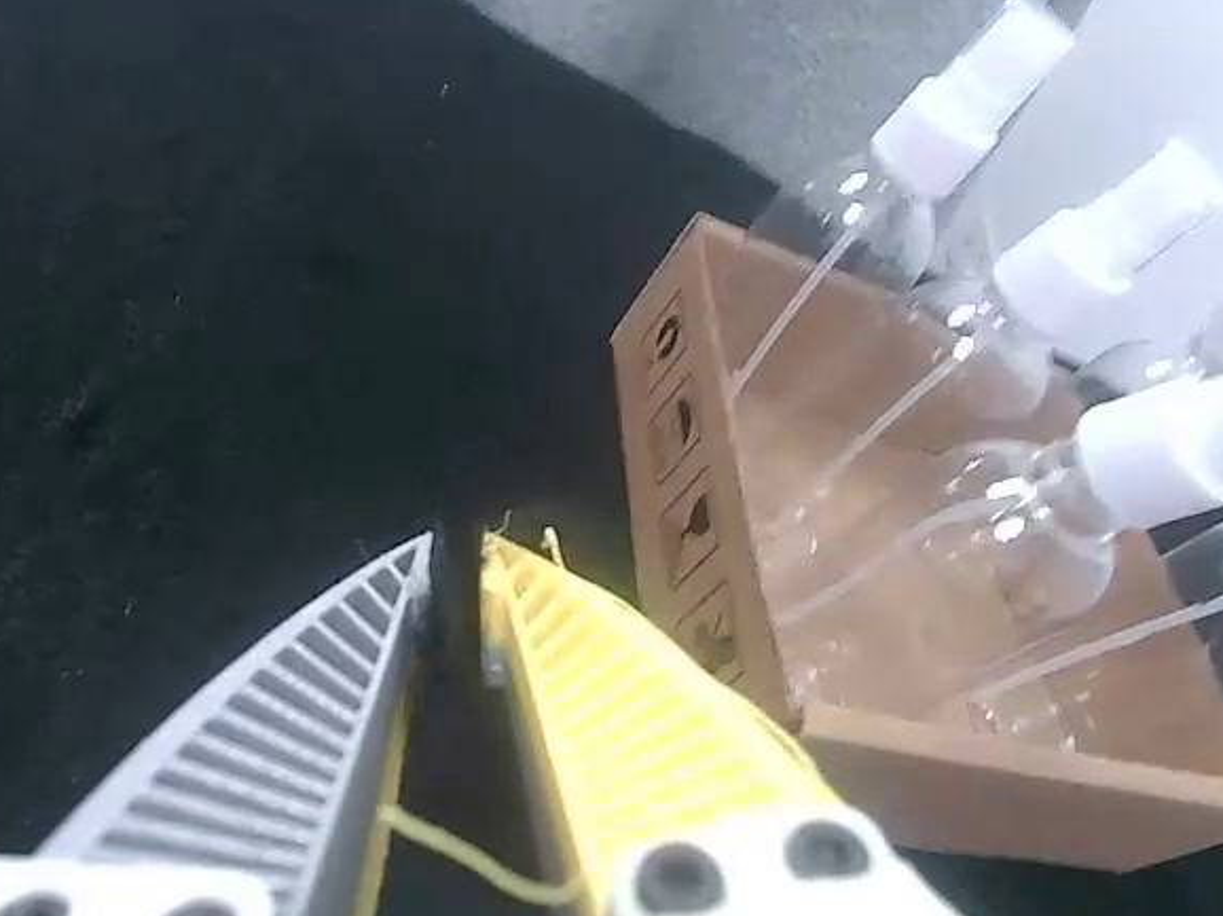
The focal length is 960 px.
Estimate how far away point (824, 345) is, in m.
0.280
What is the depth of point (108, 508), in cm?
20.9
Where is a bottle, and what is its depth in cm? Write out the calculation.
Pixel: (864, 218)
Opposite edges: (852, 157), (931, 251)
Apparent size = sqrt((931 - 852)^2 + (251 - 157)^2) = 123 px
Physical size: about 3.1 cm
Depth = focal length * physical size / apparent size = 960 * 3.1 / 123 = 24.2 cm
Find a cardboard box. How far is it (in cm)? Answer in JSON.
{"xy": [1137, 802], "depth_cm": 22.1}
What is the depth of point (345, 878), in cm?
8.9
